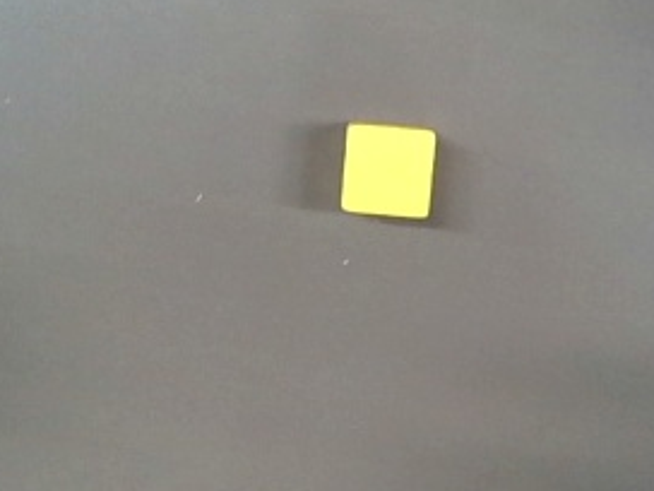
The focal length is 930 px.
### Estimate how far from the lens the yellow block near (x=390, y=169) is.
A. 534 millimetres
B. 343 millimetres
A

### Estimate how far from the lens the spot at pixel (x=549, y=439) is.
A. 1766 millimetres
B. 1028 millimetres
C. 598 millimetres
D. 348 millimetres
C

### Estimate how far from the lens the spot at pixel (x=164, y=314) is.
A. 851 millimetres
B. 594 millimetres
B

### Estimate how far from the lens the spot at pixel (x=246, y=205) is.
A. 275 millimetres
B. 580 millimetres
B

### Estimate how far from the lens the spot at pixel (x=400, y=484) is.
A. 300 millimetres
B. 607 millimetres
B

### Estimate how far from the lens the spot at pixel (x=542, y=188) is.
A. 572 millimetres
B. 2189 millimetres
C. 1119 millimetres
A

